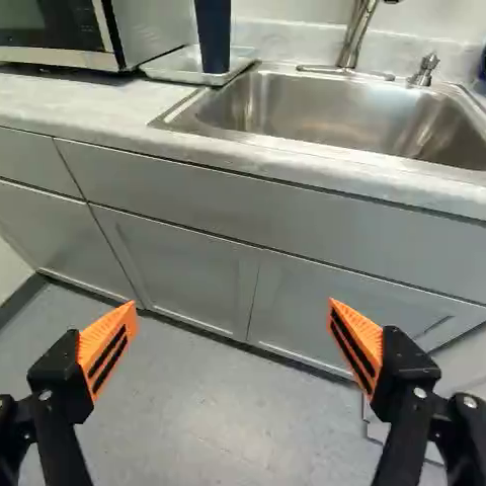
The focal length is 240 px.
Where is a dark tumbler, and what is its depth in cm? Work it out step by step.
Location: (213, 12)
Opposite edges: (198, 36), (230, 36)
Size in the image = 230 - 198 = 32 px
Real size: about 7.4 cm
Depth = focal length * real size / size in the image = 240 * 7.4 / 32 = 55.5 cm
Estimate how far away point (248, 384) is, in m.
0.933
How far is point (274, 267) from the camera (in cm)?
55.1
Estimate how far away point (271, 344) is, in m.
0.900
